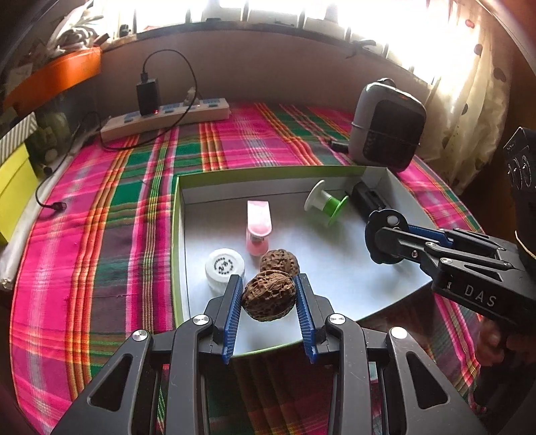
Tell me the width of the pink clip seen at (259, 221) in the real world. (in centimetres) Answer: 1.8
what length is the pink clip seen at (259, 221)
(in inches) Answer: 1.8
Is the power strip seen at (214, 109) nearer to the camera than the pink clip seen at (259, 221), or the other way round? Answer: pink clip
